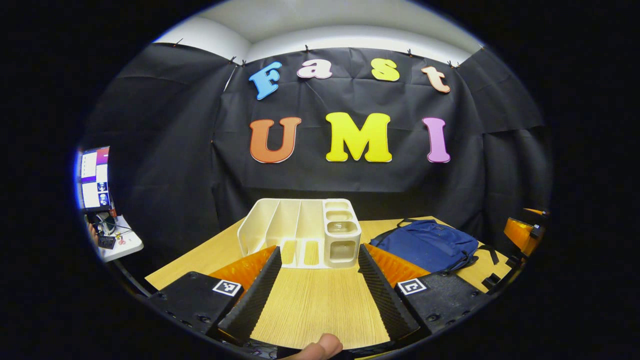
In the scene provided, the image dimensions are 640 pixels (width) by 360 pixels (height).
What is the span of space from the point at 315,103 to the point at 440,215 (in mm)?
1025

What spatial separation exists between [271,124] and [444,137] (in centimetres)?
97.3

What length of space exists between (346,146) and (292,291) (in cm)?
72.6

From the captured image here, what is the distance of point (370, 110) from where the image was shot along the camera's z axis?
0.729 m

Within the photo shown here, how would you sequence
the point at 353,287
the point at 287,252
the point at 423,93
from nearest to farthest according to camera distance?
1. the point at 353,287
2. the point at 287,252
3. the point at 423,93

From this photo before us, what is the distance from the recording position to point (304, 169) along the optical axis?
80.1 centimetres

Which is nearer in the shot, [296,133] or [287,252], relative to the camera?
[287,252]

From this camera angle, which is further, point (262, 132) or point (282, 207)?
point (262, 132)

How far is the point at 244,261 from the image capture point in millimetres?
104

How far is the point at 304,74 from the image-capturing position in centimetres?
76.9

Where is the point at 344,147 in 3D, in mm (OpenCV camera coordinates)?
(130, -198, 774)

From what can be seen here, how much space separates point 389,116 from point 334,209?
24.74 inches

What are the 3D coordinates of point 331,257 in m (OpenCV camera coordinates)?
(0.034, 0.242, 0.400)

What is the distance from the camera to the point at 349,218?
0.484 m

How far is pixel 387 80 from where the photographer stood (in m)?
0.681

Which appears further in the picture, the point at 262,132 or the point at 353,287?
the point at 262,132

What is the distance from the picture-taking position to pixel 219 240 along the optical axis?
1.734 ft

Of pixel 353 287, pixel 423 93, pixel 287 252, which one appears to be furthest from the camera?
pixel 423 93

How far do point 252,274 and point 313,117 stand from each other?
0.848 m

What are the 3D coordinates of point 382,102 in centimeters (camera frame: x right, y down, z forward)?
(34.6, -49.8, 71.5)

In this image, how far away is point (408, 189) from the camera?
0.733m

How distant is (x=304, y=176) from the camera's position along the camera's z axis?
800 mm

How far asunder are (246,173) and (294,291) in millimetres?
712
